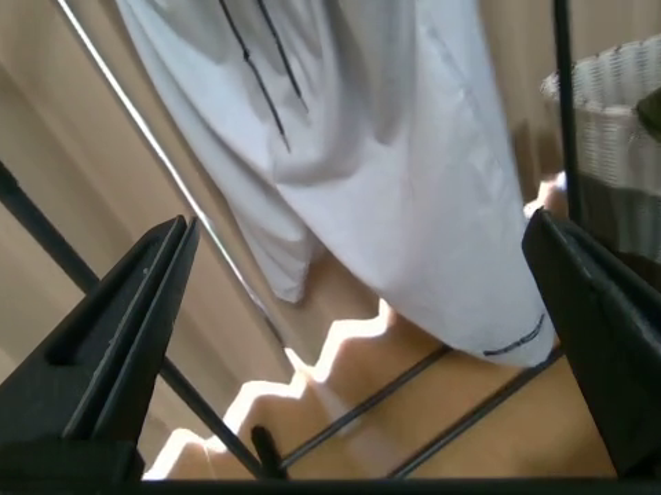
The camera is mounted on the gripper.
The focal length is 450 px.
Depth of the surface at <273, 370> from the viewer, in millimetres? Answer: ~968mm
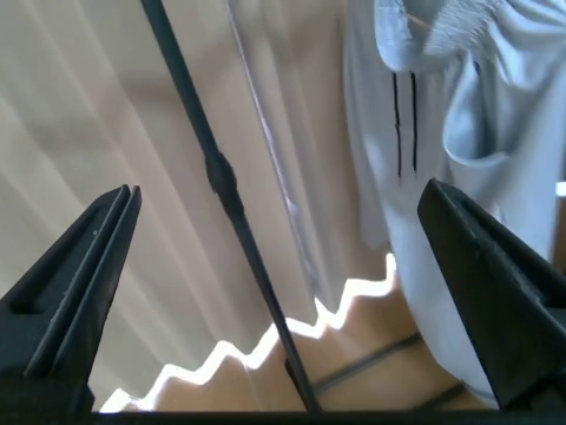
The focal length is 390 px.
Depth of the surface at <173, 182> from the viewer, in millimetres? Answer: ~672mm
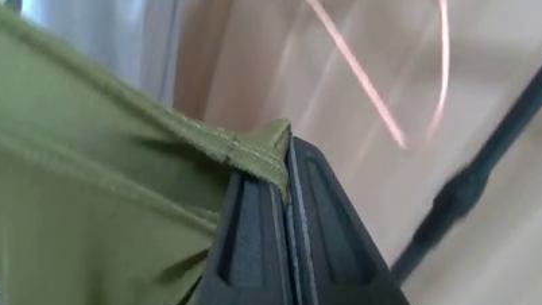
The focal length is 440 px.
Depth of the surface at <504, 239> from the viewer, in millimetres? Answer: ~678mm
